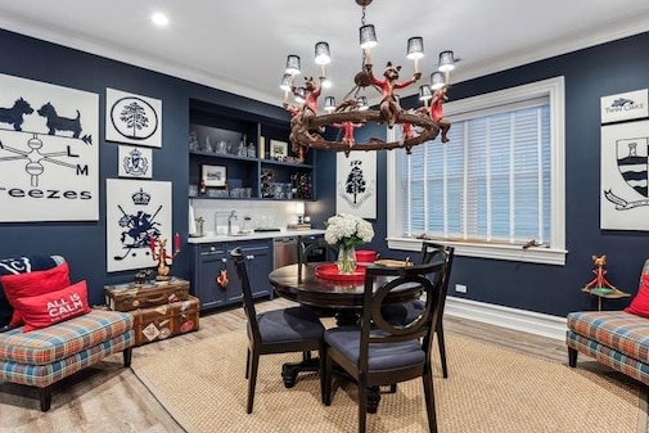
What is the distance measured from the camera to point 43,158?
3.35 metres

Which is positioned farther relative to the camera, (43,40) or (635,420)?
(43,40)

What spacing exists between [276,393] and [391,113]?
1999mm

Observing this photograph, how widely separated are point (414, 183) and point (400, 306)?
2.42 metres

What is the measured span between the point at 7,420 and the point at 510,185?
466cm

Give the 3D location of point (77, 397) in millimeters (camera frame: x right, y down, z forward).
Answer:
(-1651, 1211, 2556)

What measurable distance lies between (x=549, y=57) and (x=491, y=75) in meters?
0.59

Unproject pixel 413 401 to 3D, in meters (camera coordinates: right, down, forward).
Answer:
(0.58, 1.21, 2.46)

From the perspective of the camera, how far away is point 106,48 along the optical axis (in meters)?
3.68

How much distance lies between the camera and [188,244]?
14.5ft

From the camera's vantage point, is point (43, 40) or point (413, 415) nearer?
point (413, 415)

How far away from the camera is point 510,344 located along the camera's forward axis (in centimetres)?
348

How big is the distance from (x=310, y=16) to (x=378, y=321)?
248cm

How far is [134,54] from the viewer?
387cm

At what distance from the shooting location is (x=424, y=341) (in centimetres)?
216

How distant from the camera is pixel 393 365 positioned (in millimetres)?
2009

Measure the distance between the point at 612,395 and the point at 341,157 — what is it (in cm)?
419

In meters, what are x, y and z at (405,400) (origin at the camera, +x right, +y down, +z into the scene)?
(0.53, 1.21, 2.48)

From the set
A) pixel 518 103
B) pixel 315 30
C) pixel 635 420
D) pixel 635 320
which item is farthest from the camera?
pixel 518 103

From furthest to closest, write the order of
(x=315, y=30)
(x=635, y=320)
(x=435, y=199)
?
(x=435, y=199), (x=315, y=30), (x=635, y=320)

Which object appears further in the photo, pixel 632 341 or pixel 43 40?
pixel 43 40

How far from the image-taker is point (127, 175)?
3899 mm

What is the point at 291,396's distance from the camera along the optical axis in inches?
100
